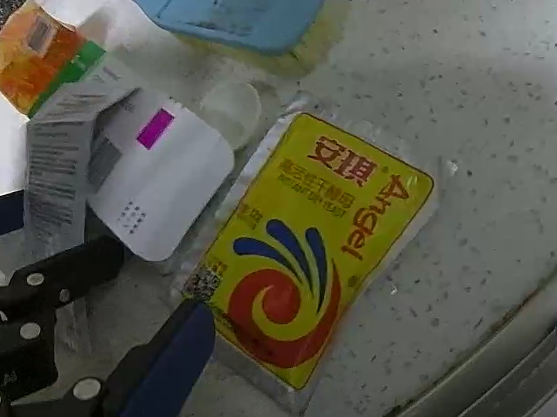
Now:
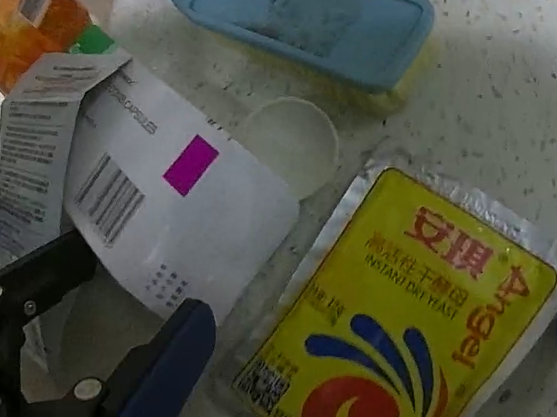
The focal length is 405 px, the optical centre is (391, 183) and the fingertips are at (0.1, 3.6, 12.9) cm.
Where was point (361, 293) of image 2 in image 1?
[274, 203]
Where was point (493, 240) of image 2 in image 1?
[376, 156]
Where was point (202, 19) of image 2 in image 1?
[165, 24]
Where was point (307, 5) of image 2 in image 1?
[237, 3]
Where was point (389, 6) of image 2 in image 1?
out of view
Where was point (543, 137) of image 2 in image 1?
[424, 77]
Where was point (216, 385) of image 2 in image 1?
[170, 292]
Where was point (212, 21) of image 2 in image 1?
[172, 25]
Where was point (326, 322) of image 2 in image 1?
[248, 228]
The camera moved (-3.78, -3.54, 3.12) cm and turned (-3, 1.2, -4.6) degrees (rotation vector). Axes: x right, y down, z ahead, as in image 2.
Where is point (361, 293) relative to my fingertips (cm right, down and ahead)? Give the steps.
Same point in image 1: (274, 203)
Lens distortion: small
Without the rotation = (274, 203) rotated by (3, -1.2, 4.6) degrees = (264, 172)
Parallax in y = 172 - 293 = -121 px
Pixels from centre = 172 - 183 = -11 px
Depth = (focal length × move down - pixels from centre × move ahead) / parallax = (405 × (-3.54) - (-11) × 3.12) / (-121) = (-1433.7 - (-34.32)) / (-121) = -1399.38 / (-121) = 11.6 cm
Right of the camera ≈ -0.9 cm
Down from the camera ≈ 3.3 cm
Offset = (right, down, depth) - fingertips = (-0.9, 3.3, 11.6) - (0.1, 3.6, 12.9) = (-1.0, -0.3, -1.3) cm
Would the fingertips close on that exact spot? yes
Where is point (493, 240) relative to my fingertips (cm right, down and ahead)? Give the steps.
Same point in image 1: (376, 156)
Lens distortion: small
Without the rotation = (376, 156) rotated by (3, -1.2, 4.6) degrees = (370, 133)
Parallax in x = 370 - 493 = -123 px
Pixels from centre = 370 - 391 = -21 px
Depth = (focal length × move right - pixels from centre × move ahead) / parallax = (405 × (-3.78) - (-21) × 3.12) / (-123) = (-1530.9 - (-65.52)) / (-123) = -1465.38 / (-123) = 11.9 cm
Right of the camera = (x - centre x) × depth / focal length = (493 - 391) × 11.9 / 405 = 3.0 cm
Down from the camera = (y - centre y) × depth / focal length = (240 - 183) × 11.9 / 405 = 1.7 cm
Offset = (right, down, depth) - fingertips = (3.0, 1.7, 11.9) - (0.1, 3.6, 12.9) = (2.9, -1.9, -1.0) cm
Would the fingertips close on that exact spot? no
